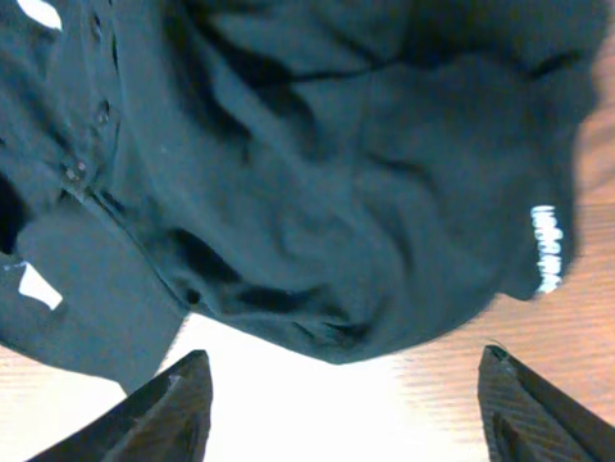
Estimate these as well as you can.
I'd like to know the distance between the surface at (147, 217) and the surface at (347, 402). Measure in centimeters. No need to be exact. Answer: 17
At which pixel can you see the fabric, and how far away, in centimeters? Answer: (319, 167), 21 centimeters
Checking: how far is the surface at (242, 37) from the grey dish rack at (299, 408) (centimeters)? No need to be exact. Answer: no grey dish rack in this image
